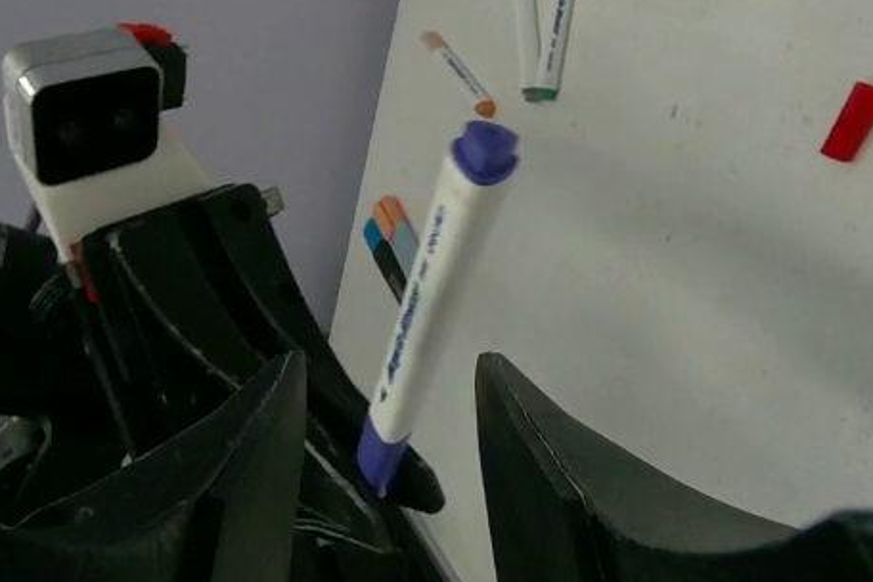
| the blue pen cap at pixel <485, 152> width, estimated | 1.1 centimeters |
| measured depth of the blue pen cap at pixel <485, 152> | 12.9 centimeters |
